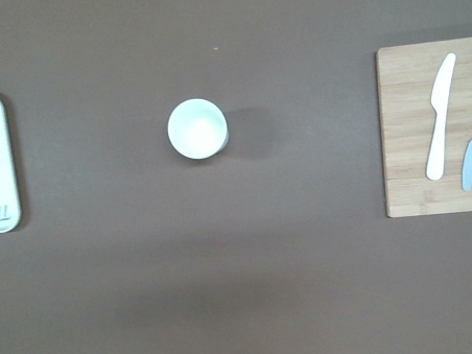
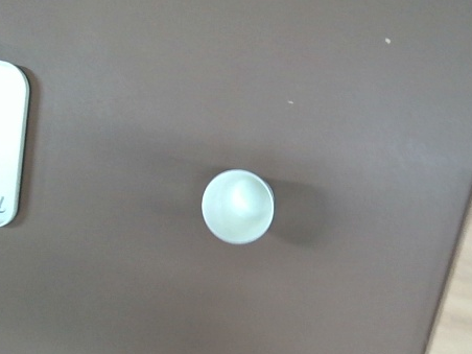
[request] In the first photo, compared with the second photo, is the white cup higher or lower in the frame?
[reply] higher
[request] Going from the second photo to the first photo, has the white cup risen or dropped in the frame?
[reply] risen
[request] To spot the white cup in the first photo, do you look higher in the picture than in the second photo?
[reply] yes
